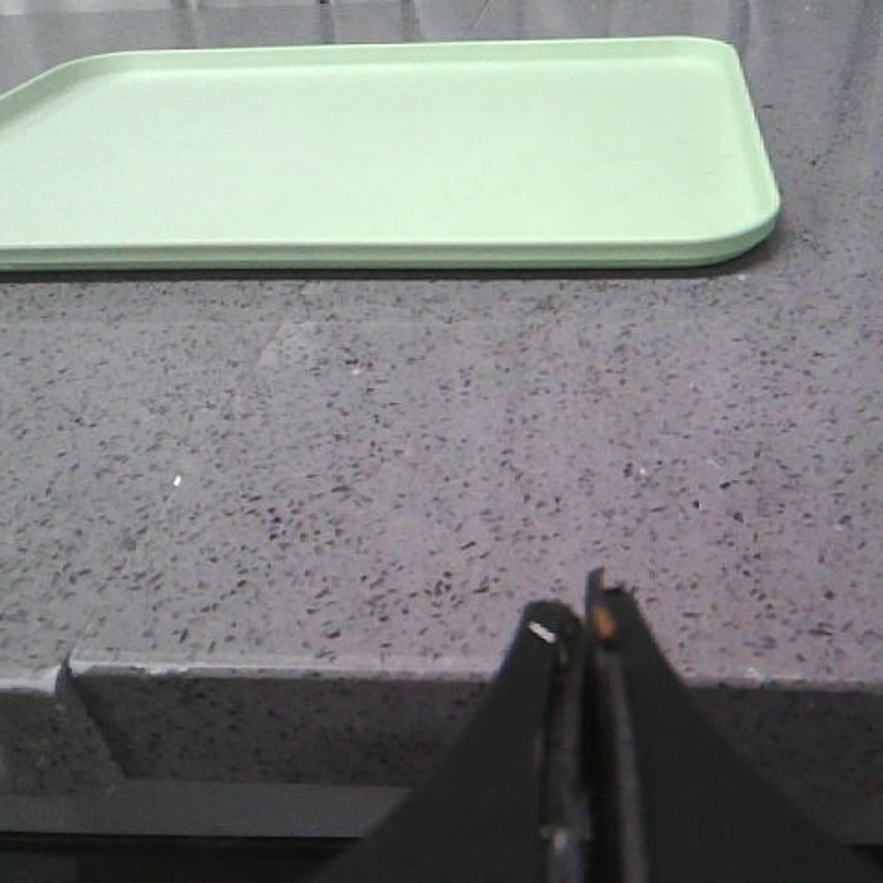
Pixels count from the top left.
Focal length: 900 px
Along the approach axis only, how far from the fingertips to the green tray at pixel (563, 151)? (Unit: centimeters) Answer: Approximately 31.6 cm.
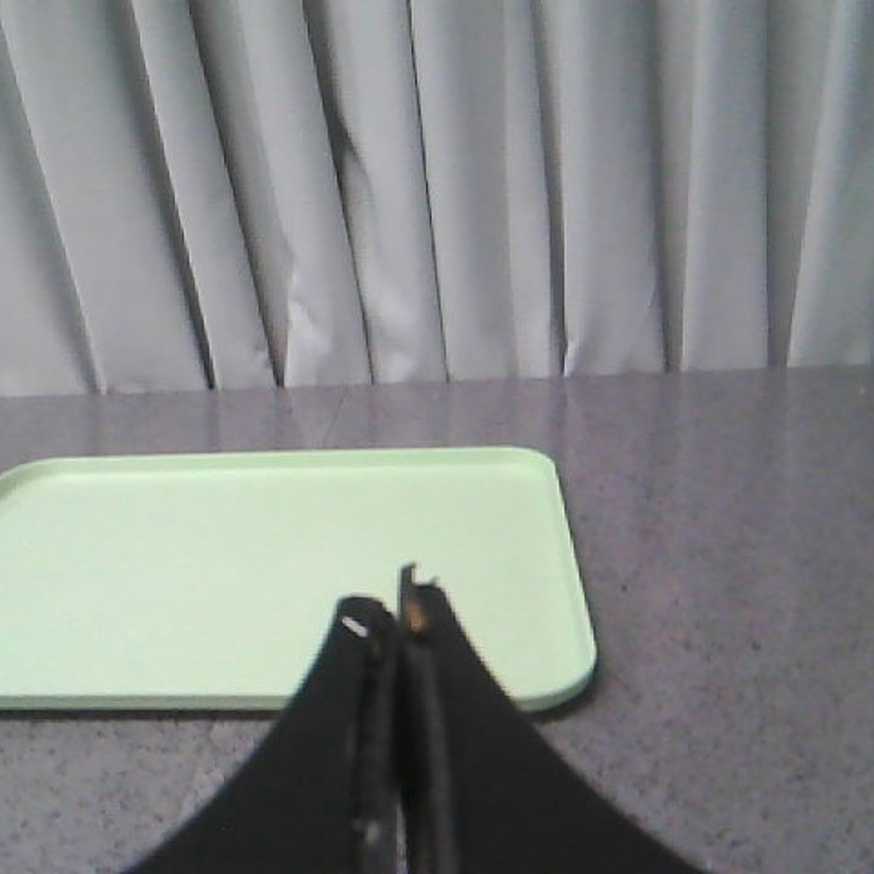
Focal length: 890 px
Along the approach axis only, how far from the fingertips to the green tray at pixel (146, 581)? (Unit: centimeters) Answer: Approximately 32.3 cm.
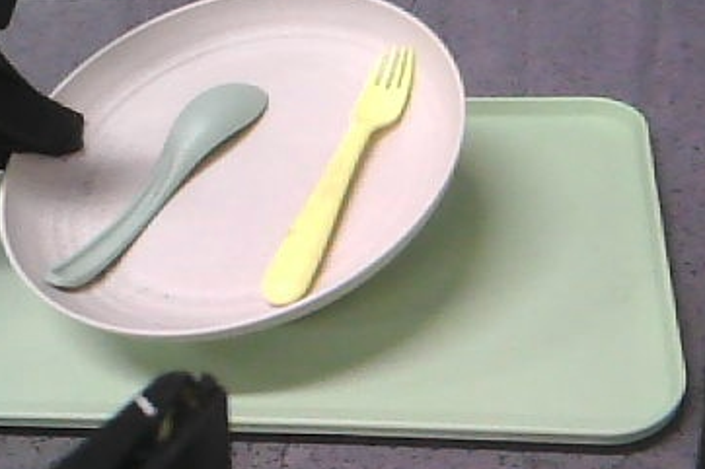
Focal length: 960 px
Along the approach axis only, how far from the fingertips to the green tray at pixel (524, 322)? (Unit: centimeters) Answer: Approximately 29.1 cm.
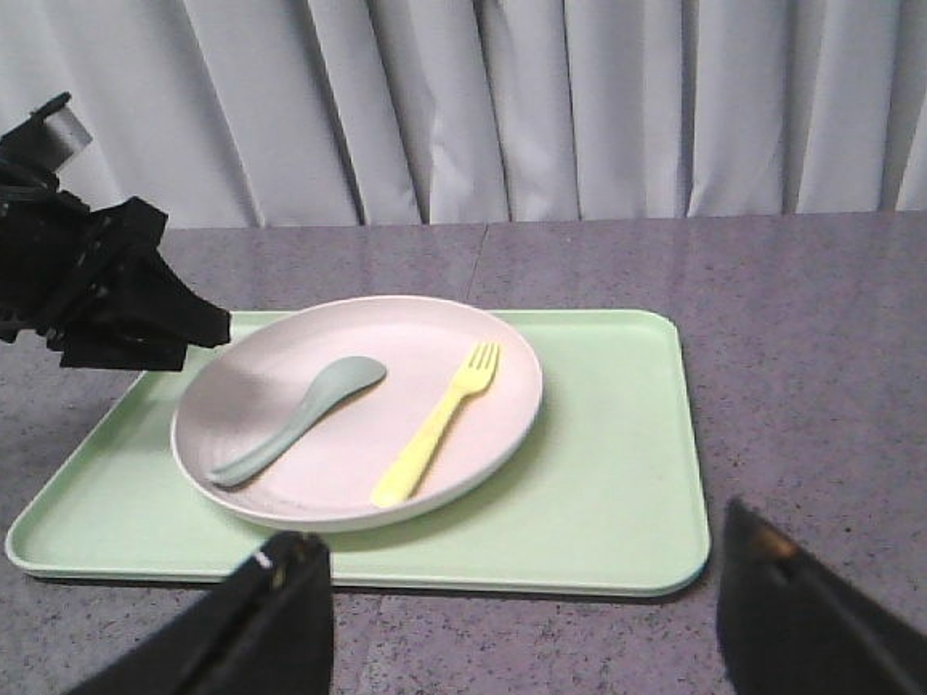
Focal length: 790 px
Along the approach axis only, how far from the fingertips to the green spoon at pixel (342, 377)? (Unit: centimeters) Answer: Approximately 39.0 cm.
